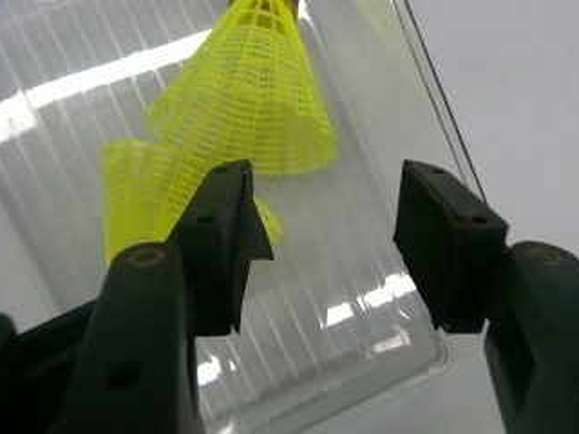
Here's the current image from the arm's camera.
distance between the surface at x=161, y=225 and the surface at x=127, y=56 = 75 millimeters
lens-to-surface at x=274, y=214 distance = 174 millimeters
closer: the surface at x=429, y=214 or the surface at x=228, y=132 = The surface at x=429, y=214
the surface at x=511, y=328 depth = 72 millimeters
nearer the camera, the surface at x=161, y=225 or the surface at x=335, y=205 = The surface at x=161, y=225
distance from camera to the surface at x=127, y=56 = 166 millimeters
